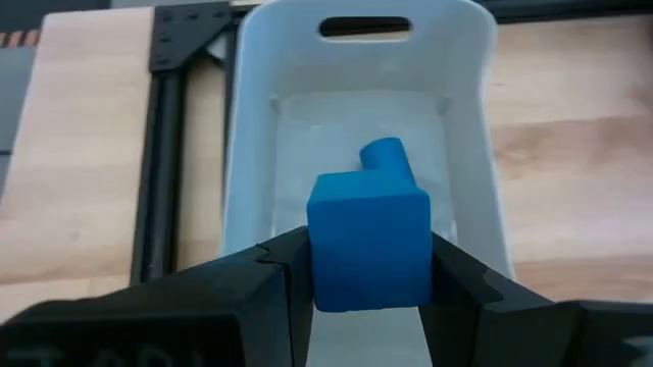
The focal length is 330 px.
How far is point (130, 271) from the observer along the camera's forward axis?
204mm

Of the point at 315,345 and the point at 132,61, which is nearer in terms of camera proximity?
the point at 315,345

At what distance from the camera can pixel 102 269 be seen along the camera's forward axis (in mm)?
218

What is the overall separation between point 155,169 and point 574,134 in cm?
30.5

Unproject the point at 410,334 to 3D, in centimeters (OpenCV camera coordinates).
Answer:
(5.0, 9.2, 20.4)

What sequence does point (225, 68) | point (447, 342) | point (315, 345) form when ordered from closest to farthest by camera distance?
point (447, 342), point (315, 345), point (225, 68)

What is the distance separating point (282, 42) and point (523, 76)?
0.641 ft

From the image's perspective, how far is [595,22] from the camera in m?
0.280

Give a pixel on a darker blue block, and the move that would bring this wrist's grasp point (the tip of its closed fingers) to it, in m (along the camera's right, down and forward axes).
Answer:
[368, 250], offset (-0.001, -0.004, -0.030)

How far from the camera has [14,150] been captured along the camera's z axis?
0.244 meters

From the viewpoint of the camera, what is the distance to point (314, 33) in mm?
201

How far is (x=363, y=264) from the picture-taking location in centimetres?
8.0

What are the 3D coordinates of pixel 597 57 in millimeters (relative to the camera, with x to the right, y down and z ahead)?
(220, -107, 270)

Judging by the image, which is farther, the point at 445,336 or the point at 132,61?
the point at 132,61

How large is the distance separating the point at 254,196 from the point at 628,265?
248mm

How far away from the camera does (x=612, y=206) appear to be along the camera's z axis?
0.231m

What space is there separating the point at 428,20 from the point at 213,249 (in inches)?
7.73

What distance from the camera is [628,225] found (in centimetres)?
22.6
